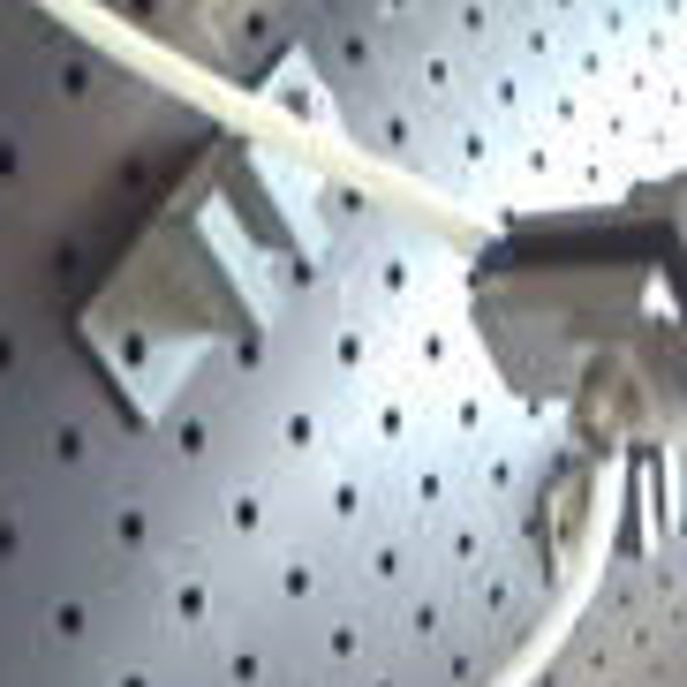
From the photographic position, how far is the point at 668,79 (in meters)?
0.342

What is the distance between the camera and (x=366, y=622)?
249 millimetres

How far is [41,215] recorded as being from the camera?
18.3 cm

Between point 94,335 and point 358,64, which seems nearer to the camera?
point 94,335

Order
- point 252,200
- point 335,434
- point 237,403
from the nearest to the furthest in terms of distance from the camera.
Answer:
1. point 252,200
2. point 237,403
3. point 335,434

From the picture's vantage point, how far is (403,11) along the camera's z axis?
0.247 m

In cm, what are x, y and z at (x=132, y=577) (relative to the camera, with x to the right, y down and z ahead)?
(-5.6, 4.7, 20.2)

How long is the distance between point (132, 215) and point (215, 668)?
98 mm

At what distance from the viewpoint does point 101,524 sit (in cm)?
19.6

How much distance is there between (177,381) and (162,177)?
1.58 inches

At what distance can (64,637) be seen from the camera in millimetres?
191

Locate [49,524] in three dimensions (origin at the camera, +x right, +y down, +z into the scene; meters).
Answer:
(-0.073, 0.034, 0.188)

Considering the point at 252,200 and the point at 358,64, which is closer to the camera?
the point at 252,200

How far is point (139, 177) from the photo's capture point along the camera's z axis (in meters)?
0.200

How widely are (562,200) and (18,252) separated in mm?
202

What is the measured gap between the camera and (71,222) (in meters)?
0.188

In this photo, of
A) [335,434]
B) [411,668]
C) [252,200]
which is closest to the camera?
[252,200]

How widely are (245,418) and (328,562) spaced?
1.79 inches

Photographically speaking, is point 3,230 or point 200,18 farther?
point 200,18

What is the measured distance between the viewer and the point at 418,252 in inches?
10.03

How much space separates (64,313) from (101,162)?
30 mm

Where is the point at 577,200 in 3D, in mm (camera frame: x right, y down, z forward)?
(93, -42, 303)
